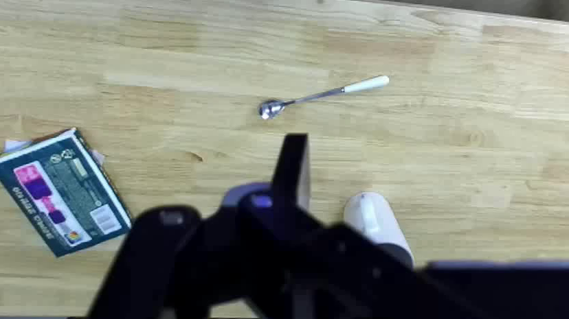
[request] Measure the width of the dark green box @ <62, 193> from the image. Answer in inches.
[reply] I'd say 4.7 inches.
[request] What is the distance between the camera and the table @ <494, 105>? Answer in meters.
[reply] About 0.710 meters.
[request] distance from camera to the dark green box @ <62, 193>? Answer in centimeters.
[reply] The depth is 65.1 centimeters.
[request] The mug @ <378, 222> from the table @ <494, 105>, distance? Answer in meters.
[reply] Roughly 0.232 meters.
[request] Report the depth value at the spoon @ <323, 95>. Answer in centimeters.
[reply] 67.3 centimeters from the camera.
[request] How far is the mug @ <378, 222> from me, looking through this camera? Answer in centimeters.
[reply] Looks like 64.5 centimeters.
